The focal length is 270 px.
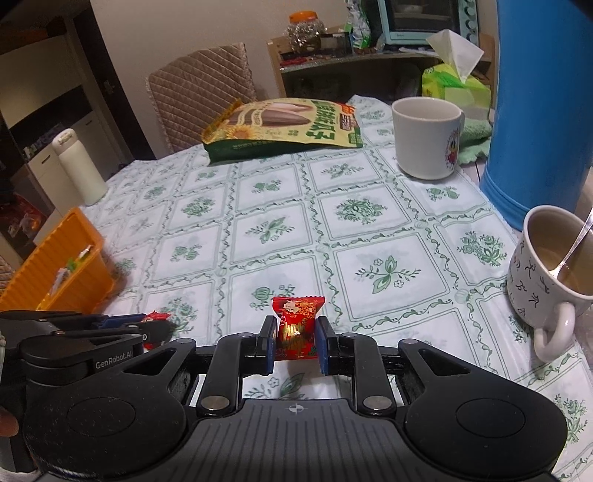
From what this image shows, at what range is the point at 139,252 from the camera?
325 mm

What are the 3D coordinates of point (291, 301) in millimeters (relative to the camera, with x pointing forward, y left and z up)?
(152, 3, -25)

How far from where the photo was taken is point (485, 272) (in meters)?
0.200

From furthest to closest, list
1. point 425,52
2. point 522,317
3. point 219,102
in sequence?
point 219,102, point 425,52, point 522,317

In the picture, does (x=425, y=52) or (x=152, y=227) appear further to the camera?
(x=425, y=52)

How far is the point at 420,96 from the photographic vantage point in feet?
3.006

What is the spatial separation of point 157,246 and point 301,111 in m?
0.329

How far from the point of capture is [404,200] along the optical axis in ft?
0.924

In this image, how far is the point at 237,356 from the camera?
0.080m

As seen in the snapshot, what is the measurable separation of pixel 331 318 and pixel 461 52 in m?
0.481

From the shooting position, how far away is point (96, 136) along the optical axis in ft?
7.127

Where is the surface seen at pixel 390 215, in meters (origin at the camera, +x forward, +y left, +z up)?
(0.272, -0.097, 0.042)

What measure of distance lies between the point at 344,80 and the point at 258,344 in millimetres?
1352

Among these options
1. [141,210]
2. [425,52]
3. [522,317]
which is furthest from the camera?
[425,52]

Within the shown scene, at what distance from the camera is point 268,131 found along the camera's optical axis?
40.0cm

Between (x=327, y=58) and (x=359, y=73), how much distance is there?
0.429 meters

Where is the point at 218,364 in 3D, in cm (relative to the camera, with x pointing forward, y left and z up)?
(7.4, 2.3, -3.1)

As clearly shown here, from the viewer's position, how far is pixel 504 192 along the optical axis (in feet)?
0.736

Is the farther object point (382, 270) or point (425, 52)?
point (425, 52)

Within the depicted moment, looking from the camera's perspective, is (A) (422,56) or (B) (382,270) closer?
(B) (382,270)

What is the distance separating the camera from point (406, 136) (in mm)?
271

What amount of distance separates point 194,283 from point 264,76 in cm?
118.5

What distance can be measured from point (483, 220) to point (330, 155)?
22.8cm
